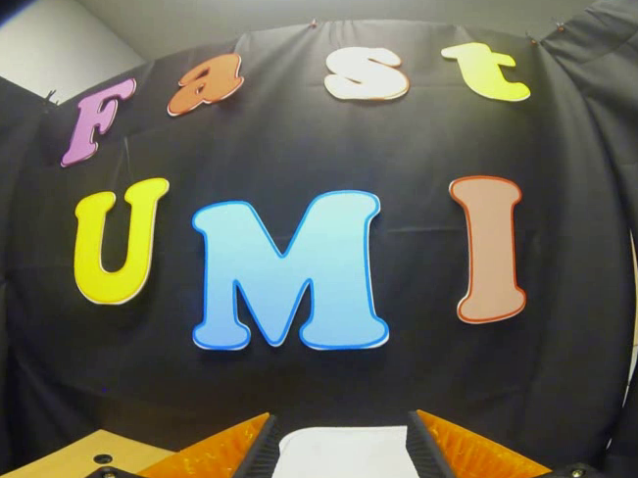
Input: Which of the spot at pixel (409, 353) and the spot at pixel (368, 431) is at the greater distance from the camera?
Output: spot at pixel (409, 353)
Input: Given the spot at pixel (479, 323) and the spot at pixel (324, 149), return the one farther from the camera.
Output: spot at pixel (324, 149)
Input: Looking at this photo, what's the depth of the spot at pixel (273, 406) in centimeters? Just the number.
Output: 50.0
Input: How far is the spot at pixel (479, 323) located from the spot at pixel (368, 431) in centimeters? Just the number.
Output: 31.4
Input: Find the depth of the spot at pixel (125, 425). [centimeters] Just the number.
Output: 54.3
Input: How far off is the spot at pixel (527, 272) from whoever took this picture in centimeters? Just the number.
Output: 49.1
